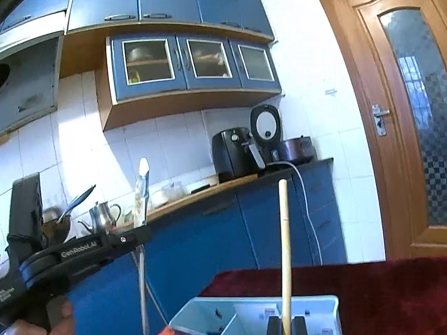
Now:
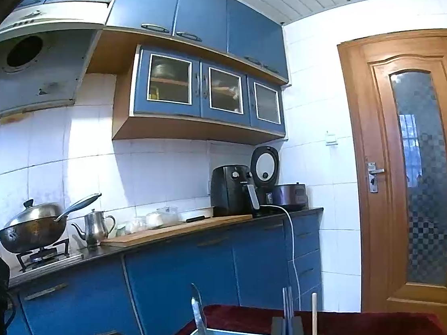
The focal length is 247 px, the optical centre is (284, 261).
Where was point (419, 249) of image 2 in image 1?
[437, 189]
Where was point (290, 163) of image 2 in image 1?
[292, 117]
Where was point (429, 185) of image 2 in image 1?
[438, 122]
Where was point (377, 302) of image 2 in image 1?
[401, 248]
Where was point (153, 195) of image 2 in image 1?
[156, 174]
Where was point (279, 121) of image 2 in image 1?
[272, 78]
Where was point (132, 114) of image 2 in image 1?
[115, 102]
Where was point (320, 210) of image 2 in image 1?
[330, 160]
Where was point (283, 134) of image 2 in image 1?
[279, 90]
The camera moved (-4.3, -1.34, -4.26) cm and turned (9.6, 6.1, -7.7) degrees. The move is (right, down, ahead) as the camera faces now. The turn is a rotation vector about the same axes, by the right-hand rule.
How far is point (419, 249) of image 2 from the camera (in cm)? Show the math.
Same point in image 1: (437, 189)
Lens distortion: too large to triangulate
Depth by eye ≈ 128.2 cm
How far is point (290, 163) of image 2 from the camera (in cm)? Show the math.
Same point in image 1: (292, 117)
Lens distortion: too large to triangulate
Depth by eye ≈ 164.0 cm
